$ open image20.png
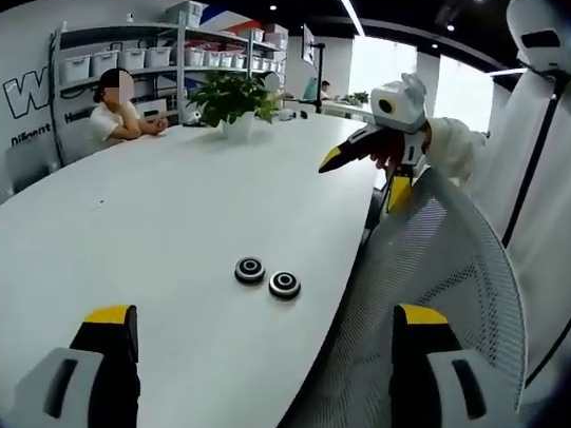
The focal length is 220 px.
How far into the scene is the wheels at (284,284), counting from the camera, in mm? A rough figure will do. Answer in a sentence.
The wheels at (284,284) sit about 289 millimetres away.
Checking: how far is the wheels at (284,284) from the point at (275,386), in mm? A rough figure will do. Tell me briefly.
About 136 millimetres apart.
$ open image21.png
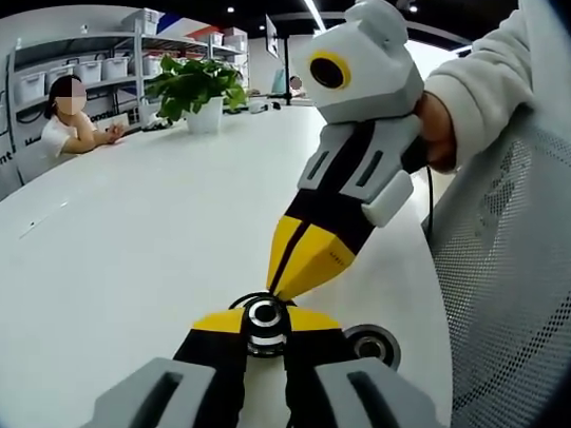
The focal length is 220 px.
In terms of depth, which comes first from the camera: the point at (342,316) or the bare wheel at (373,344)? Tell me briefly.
The bare wheel at (373,344), by the look of it.
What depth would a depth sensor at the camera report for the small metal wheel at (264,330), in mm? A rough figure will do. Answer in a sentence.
That's 118 millimetres.
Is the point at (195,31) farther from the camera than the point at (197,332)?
Yes
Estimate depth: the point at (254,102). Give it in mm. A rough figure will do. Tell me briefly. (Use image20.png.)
Close to 840 millimetres.
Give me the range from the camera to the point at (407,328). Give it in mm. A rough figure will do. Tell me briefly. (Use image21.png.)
128 millimetres or so.
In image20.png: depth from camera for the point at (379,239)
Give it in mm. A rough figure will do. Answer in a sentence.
It's roughly 371 millimetres from the lens.
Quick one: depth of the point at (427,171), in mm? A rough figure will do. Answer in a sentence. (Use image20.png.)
I'd estimate 332 millimetres.
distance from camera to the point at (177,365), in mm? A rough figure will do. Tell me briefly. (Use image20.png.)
Around 190 millimetres.
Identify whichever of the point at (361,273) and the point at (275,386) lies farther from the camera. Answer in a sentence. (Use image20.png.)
The point at (361,273) is more distant.
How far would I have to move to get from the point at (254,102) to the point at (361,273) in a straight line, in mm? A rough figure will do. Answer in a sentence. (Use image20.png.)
They're about 788 millimetres apart.
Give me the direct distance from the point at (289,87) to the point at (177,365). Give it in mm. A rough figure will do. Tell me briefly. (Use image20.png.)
~6238 millimetres
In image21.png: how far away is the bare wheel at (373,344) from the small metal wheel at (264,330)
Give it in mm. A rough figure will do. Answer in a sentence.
The distance is about 65 millimetres.
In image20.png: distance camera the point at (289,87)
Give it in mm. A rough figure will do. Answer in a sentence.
It's about 5311 millimetres away.
